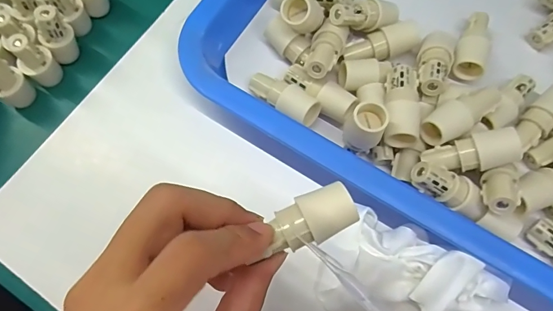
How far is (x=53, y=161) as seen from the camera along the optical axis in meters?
0.279

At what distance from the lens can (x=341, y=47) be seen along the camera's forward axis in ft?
0.903

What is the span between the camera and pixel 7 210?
0.875 feet

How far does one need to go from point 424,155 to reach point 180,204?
6.35 inches

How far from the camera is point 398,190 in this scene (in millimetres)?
244

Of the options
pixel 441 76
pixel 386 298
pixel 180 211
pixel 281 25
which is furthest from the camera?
pixel 281 25

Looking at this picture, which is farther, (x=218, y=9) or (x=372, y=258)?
(x=218, y=9)

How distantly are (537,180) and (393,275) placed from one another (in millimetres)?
112

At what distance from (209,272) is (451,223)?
0.157 m

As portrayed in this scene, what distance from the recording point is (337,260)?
24.5 centimetres

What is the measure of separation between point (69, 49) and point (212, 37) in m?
0.112

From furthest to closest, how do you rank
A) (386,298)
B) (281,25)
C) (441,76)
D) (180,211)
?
1. (281,25)
2. (441,76)
3. (386,298)
4. (180,211)

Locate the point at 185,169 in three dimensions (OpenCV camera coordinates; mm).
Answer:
(-69, 11, 295)

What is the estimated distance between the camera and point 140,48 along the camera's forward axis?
0.304 metres

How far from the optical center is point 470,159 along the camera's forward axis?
0.237 meters

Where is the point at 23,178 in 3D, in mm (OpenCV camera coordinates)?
(-179, 17, 274)

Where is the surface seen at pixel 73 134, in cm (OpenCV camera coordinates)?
(-14.8, -1.5, 28.4)

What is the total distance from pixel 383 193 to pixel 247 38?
0.158 m

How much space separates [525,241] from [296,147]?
157 millimetres

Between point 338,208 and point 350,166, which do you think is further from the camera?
point 350,166

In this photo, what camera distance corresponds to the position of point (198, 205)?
16.0 cm

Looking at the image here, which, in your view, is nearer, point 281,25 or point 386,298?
point 386,298

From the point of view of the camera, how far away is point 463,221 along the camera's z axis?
239 mm
